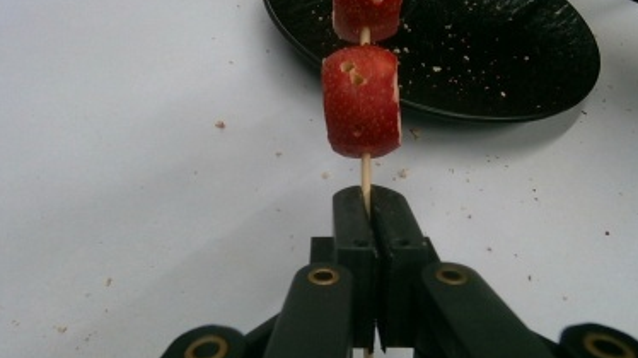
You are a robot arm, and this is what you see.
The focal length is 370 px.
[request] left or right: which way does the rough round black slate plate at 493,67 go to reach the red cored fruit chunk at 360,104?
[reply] Left
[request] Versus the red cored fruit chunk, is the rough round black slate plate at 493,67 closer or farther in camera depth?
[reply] Farther
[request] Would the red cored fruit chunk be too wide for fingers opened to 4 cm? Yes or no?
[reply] No
